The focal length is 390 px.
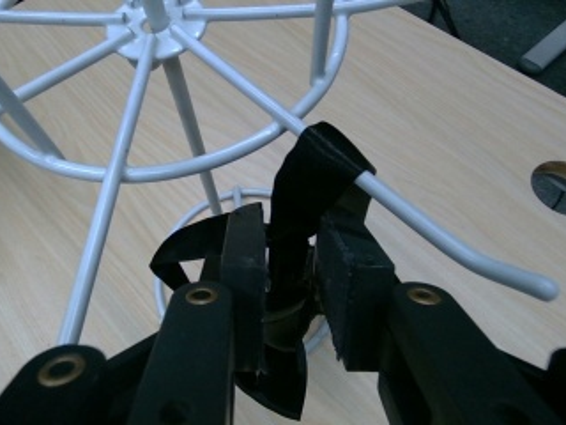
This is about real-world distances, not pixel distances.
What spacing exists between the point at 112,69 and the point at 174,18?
320 millimetres

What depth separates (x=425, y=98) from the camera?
35.1cm

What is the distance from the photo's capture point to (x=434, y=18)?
4.282 ft

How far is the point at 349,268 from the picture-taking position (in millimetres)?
75

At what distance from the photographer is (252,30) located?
15.54 inches

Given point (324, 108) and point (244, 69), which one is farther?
point (244, 69)

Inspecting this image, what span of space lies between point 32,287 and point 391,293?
0.29m

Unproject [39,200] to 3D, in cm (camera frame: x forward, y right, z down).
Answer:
(31.0, -20.6, -1.0)

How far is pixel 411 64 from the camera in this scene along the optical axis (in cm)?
37.0

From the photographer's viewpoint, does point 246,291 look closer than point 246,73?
Yes

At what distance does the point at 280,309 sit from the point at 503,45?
4.561 ft

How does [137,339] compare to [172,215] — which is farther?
[172,215]

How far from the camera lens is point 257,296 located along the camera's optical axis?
7.6cm

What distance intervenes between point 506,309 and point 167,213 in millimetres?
254

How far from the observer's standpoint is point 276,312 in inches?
4.68

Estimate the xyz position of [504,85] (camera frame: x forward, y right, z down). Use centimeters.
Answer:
(35.6, 19.8, -11.3)

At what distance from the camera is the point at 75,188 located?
0.31m
